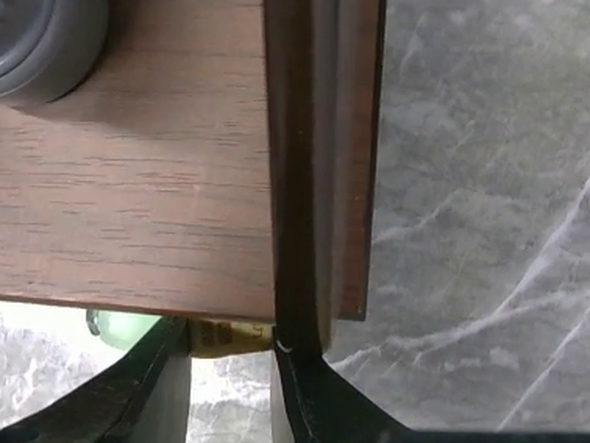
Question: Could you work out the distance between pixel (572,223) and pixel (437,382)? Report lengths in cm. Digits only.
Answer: 6.0

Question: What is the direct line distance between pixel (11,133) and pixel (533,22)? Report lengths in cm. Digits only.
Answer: 14.2

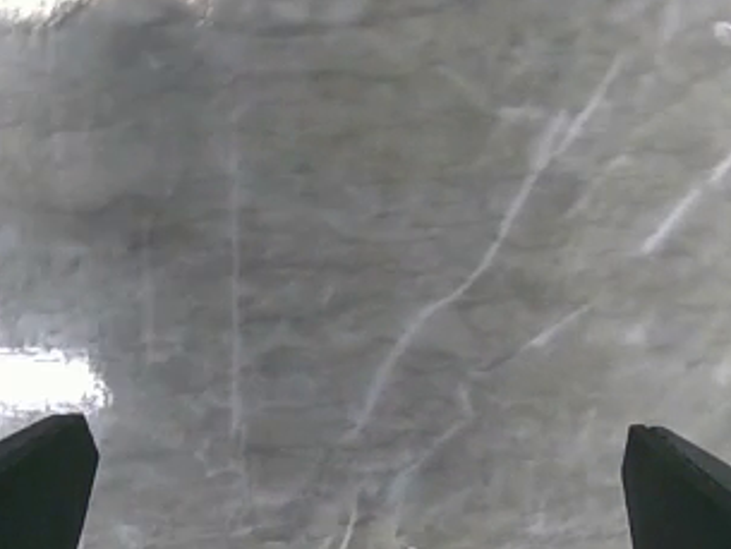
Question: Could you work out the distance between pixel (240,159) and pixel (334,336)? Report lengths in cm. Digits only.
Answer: 5.6

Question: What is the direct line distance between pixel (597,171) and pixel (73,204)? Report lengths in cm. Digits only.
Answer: 14.5

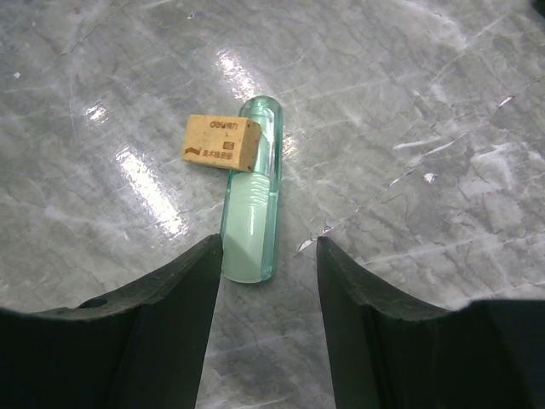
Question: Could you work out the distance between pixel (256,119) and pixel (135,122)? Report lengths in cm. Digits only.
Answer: 6.0

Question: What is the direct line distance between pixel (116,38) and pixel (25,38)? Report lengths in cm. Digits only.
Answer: 4.3

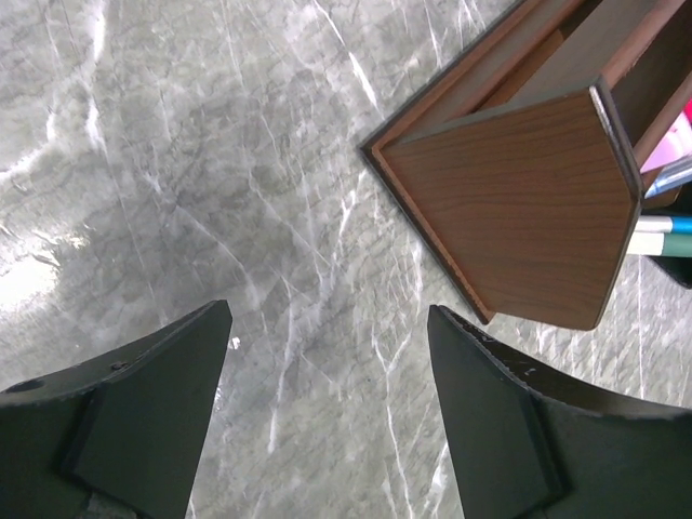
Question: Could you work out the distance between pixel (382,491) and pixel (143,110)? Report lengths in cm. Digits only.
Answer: 25.9

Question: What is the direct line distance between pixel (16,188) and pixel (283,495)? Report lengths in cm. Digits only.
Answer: 20.3

